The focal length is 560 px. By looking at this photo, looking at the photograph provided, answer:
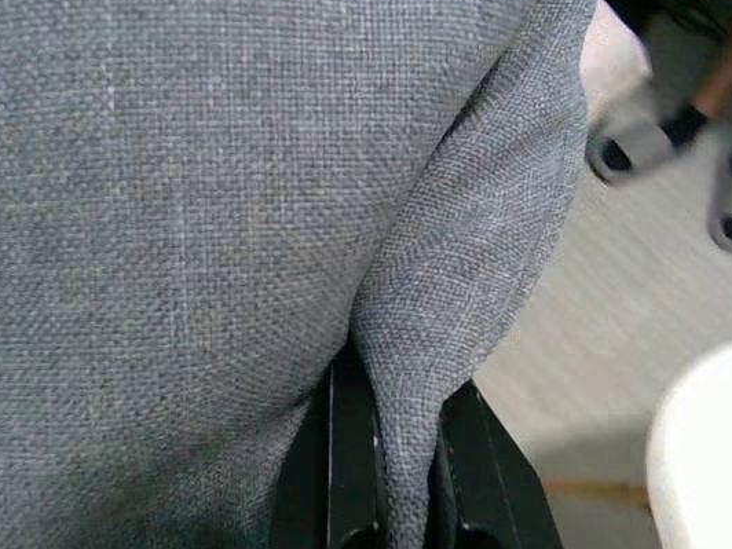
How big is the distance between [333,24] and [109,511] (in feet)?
0.22

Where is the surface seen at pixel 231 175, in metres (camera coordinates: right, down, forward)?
(-0.015, -0.011, 0.062)

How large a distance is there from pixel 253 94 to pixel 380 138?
0.054 feet

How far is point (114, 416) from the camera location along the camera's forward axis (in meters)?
0.06

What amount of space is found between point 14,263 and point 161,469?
0.104ft

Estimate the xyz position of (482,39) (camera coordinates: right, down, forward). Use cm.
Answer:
(1.6, -3.2, 7.6)

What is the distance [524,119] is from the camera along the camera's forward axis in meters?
0.09

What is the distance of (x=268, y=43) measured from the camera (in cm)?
6.3

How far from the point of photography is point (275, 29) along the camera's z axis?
63 mm

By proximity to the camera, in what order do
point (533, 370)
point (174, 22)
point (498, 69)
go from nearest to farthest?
1. point (174, 22)
2. point (498, 69)
3. point (533, 370)

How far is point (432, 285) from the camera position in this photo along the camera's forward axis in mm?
85

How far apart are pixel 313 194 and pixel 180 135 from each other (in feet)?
0.05

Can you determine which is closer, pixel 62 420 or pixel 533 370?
pixel 62 420

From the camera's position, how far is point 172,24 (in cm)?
6.0

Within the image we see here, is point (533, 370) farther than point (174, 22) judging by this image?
Yes

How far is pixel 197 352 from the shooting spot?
0.07 meters

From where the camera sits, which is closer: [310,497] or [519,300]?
[310,497]

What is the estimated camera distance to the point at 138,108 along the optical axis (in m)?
0.06

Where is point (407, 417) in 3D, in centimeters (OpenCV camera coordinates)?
(0.5, 1.9, 7.4)

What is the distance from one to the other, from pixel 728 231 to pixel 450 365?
1.13 m

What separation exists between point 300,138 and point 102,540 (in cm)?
6.2

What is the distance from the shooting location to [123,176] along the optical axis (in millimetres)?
60

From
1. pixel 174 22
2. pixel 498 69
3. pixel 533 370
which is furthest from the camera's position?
pixel 533 370
